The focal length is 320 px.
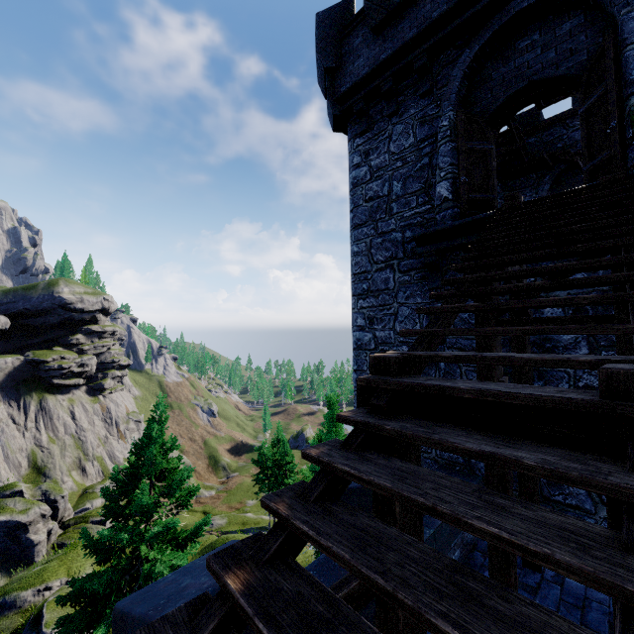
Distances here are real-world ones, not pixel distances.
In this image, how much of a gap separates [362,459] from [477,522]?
0.77m

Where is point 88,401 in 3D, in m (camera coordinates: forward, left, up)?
(69.12, 49.79, -18.47)

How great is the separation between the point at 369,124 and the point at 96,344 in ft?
269

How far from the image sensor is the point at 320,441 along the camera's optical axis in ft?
58.4

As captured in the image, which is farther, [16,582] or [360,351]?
[16,582]

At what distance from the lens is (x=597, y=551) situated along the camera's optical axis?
43.9 inches

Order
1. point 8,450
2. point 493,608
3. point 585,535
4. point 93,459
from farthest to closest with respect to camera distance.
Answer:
point 93,459
point 8,450
point 585,535
point 493,608

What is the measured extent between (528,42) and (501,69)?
60 centimetres

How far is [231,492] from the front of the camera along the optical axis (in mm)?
69438

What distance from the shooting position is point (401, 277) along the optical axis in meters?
8.41

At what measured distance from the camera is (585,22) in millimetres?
6090

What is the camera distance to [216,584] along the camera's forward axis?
272 centimetres

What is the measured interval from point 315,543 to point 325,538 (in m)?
0.06

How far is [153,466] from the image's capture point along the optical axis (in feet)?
41.0

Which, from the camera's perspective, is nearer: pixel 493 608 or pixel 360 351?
pixel 493 608

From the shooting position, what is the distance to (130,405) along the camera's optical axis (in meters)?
79.6

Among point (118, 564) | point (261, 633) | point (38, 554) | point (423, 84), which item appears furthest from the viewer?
point (38, 554)

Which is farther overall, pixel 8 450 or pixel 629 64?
pixel 8 450

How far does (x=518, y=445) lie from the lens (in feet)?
5.45

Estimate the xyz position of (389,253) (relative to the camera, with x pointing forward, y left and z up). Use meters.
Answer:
(8.72, -2.00, 1.76)

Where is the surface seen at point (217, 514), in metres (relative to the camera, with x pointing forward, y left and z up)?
(59.97, 18.83, -37.39)

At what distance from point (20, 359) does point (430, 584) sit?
79773 mm

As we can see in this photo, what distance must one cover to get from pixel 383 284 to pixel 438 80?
16.8 feet
